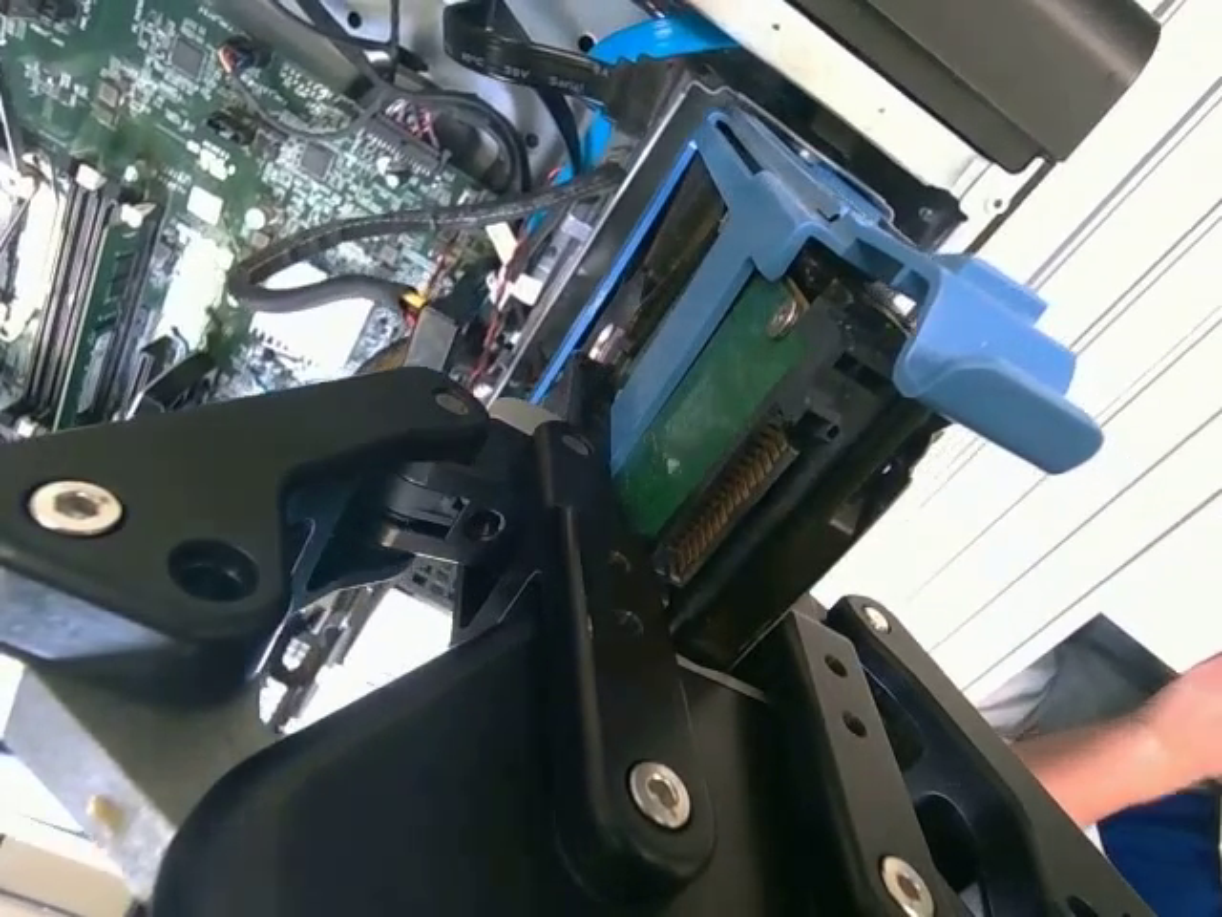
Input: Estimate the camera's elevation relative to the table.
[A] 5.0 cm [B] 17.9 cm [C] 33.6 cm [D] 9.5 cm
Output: [C] 33.6 cm
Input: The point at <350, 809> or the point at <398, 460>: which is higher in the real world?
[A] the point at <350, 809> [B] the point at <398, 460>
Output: [A] the point at <350, 809>
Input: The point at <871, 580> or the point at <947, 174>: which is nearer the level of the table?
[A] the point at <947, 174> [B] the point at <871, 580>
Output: [B] the point at <871, 580>
